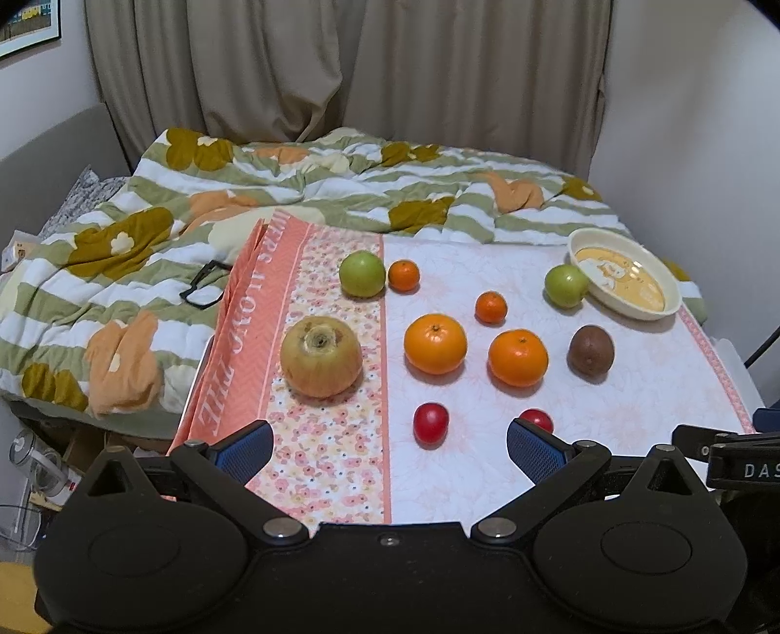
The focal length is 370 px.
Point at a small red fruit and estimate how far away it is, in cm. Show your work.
Position in the image: (432, 417)
Edge pixels: (430, 403), (430, 445)
Size in pixels = 445 − 403 = 42 px
Real size ≈ 3.5 cm
Distance = focal length × real size / size in pixels = 370 × 3.5 / 42 = 30.8 cm
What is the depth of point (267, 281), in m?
0.43
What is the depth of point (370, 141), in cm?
121.8
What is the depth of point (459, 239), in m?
0.76
